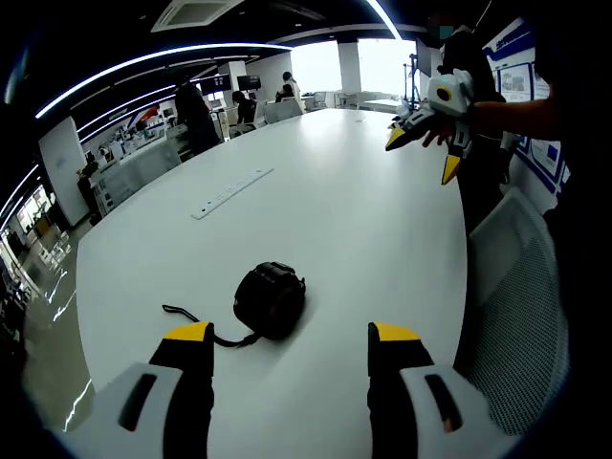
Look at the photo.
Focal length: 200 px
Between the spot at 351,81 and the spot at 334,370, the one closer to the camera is the spot at 334,370.
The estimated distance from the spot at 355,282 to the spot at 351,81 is 6.25 m.
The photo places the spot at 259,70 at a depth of 5.35 m.
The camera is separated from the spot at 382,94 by 4.22 m.
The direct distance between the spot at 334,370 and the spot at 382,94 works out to 6.01 m.
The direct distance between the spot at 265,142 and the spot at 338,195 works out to 0.64 m.
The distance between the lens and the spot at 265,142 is 0.93 m.
